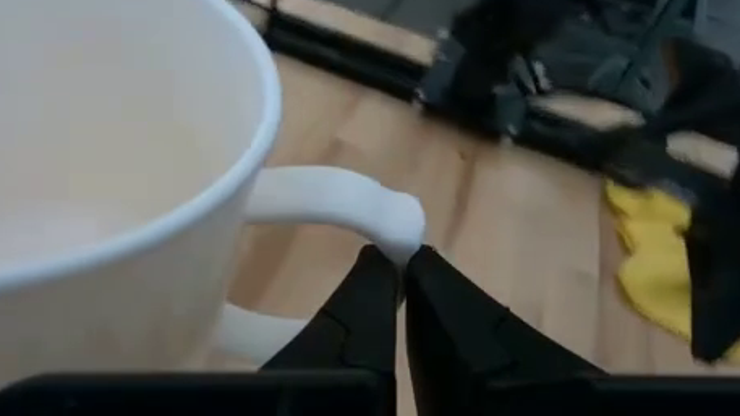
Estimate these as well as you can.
Prompt: Need depth of pixel (620,246) from the camera. Give it in inches. Digits only.
Response: 20.2

Prompt: I'd like to know the distance between pixel (620,246) and pixel (272,259). Give it in inches. Digits only.
Response: 13.2

Prompt: Would you say pixel (310,86) or pixel (386,2) is farther from the camera?
Response: pixel (386,2)

Prompt: Depth to pixel (488,183), please. Give it in inches. Digits only.
Response: 21.2

Prompt: Estimate how far from the lens pixel (582,165) is. Give it in inches. Digits only.
Response: 23.6

